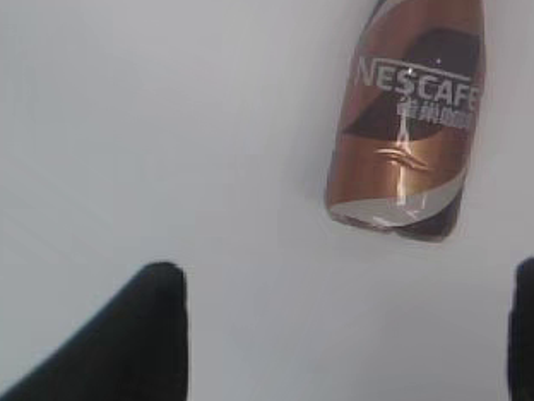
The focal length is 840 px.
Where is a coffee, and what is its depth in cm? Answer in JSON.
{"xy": [416, 76], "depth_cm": 33.7}
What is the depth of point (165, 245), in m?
0.39
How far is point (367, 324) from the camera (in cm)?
39.0
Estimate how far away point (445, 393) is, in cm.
39.0
